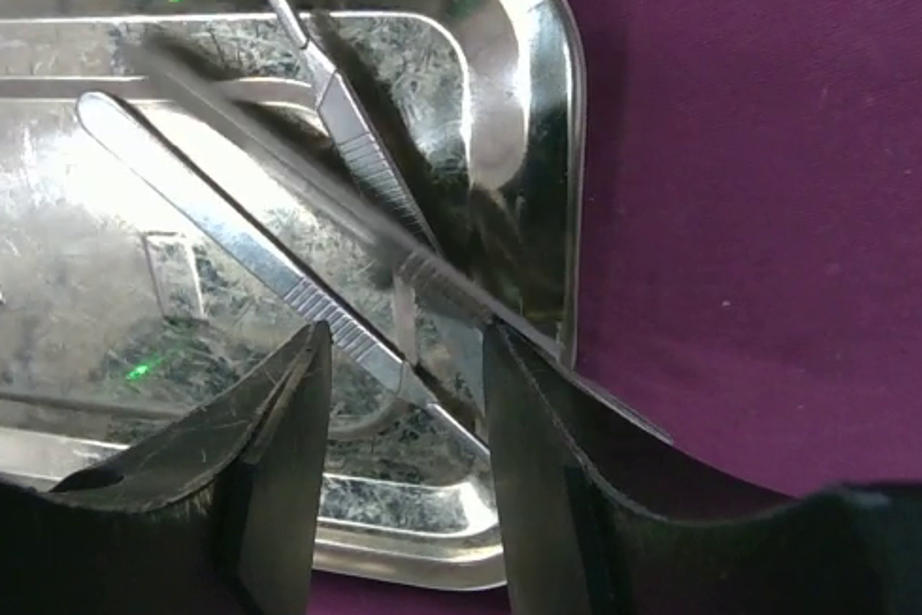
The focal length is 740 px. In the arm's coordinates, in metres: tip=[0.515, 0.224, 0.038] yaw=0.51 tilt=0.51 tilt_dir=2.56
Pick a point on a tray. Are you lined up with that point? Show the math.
Tray: at (10, 310)
Spot straight below the gripper: (419, 309)
Gap right in the image ≈ -0.113 m
Gap up in the image ≈ -0.018 m
Image right, in the arm's axes = (cos(yaw), sin(yaw)) = (cos(0.51), sin(0.51)) = (0.873, 0.488)
Image up, in the arm's axes = (-sin(yaw), cos(yaw)) = (-0.488, 0.873)
Move = gap right × image right + gap up × image up = -0.113 × (0.873, 0.488) + (-0.018) × (-0.488, 0.873) = (-0.090, -0.071) m
Target = tip + move = (0.515, 0.224) + (-0.090, -0.071) = (0.425, 0.153) m
Distance to move = √((-0.090)² + (-0.071)²) = 0.115 m
Lined up (within 0.02 m)? 0.115 ≥ 0.02, so no
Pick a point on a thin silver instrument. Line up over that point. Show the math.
Thin silver instrument: at (106, 117)
Spot straight below the gripper: (419, 309)
Gap right in the image ≈ -0.069 m
Gap up in the image ≈ 0.038 m
Image right, in the arm's axes = (cos(yaw), sin(yaw)) = (cos(0.51), sin(0.51)) = (0.873, 0.488)
Image up, in the arm's axes = (-sin(yaw), cos(yaw)) = (-0.488, 0.873)
Move = gap right × image right + gap up × image up = -0.069 × (0.873, 0.488) + 0.038 × (-0.488, 0.873) = (-0.079, 0.000) m
Target = tip + move = (0.515, 0.224) + (-0.079, 0.000) = (0.436, 0.224) m
Distance to move = √((-0.079)² + 0.000²) = 0.079 m
Lined up before moving (within 0.02 m)? 0.079 ≥ 0.02, so no
